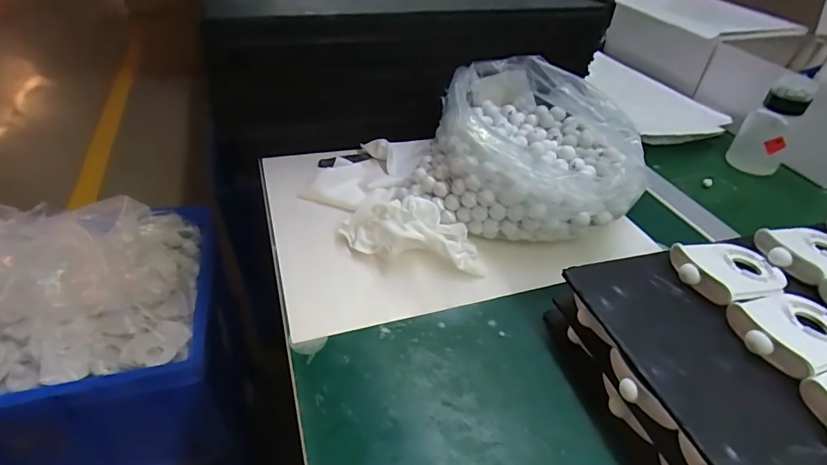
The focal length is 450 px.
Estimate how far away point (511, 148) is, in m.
0.448
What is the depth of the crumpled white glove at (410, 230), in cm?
43.8
